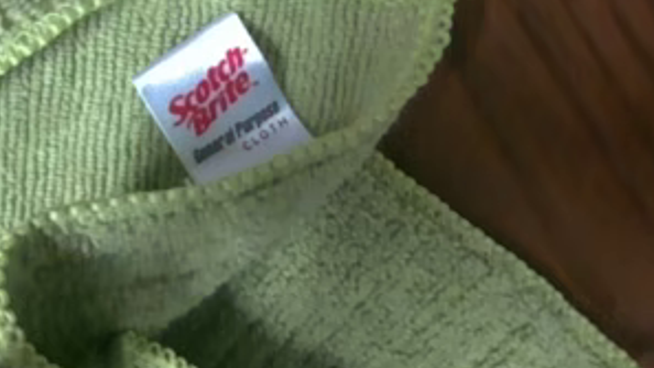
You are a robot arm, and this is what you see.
depth order the point at (595, 305) vs the point at (135, 56) - farther: The point at (595, 305)
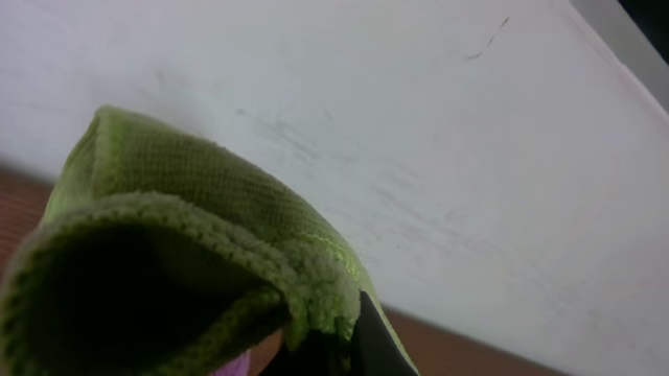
depth order the point at (538, 172) vs the point at (551, 32) - farther: The point at (538, 172)
